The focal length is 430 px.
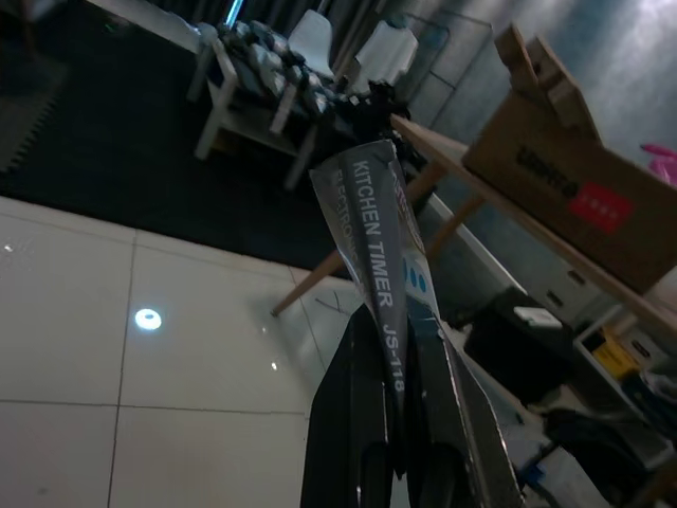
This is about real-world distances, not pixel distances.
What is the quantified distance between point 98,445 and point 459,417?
0.997 metres

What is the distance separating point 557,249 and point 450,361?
91.2cm

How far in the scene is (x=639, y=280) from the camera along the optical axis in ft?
2.812

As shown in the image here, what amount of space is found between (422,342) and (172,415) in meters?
1.045

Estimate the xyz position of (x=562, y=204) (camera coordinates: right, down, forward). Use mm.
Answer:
(467, -104, 918)

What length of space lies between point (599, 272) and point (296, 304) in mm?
1077

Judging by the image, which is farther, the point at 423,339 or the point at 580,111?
the point at 580,111

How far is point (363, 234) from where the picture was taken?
8.5 centimetres

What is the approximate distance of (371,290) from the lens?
0.083m

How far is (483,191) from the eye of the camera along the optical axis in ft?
3.166

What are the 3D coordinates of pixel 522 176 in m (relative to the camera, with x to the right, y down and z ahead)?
(0.398, -0.173, 0.959)

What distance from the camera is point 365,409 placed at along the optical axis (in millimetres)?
69

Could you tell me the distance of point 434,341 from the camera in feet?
0.260

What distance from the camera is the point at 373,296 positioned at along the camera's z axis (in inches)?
3.24

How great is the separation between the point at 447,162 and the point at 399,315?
0.994 meters

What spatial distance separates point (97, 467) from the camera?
2.707 feet

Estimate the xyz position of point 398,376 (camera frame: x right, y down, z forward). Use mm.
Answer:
(10, 21, 75)

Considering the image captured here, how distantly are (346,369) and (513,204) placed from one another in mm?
969

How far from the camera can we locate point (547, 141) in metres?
0.927

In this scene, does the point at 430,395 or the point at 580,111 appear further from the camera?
the point at 580,111

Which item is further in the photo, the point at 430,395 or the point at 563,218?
the point at 563,218
